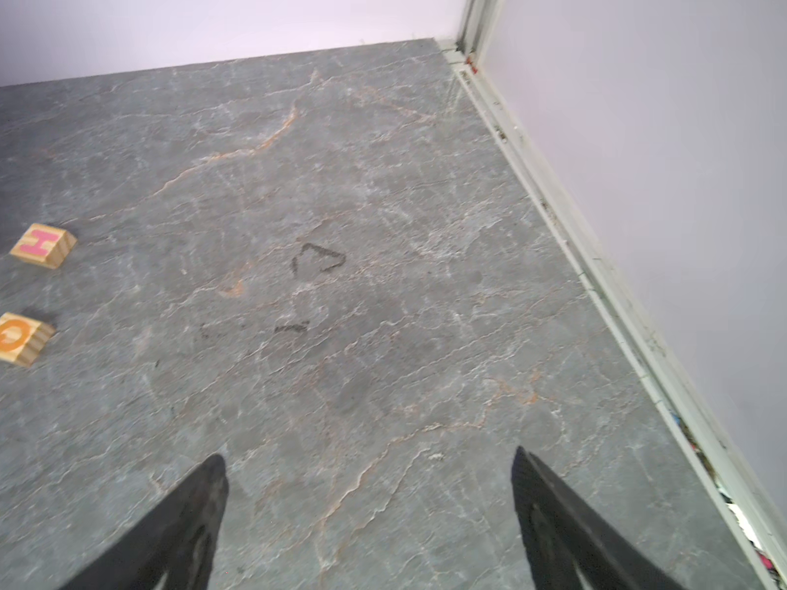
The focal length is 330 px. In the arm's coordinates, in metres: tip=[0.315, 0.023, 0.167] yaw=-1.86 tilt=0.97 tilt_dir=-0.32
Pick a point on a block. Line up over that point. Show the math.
Block: pixel (16, 339)
Where the gripper would land: (359, 481)
Offset right in the image: about -0.252 m
Offset up in the image: about 0.083 m
Image right, in the arm's axes = (cos(yaw), sin(yaw)) = (cos(-1.86), sin(-1.86)) = (-0.285, -0.958)
Image up, in the arm's axes = (-sin(yaw), cos(yaw)) = (0.958, -0.285)
Move = offset right * image right + offset up * image up = -0.252 * (-0.285, -0.958) + 0.083 * (0.958, -0.285) = (0.151, 0.218) m
Goal = tip + move = (0.315, 0.023) + (0.151, 0.218) = (0.466, 0.241) m
Distance to move = sqrt(0.151^2 + 0.218^2) = 0.265 m
Already lined up (within 0.02 m)? 0.265 >= 0.02, so no
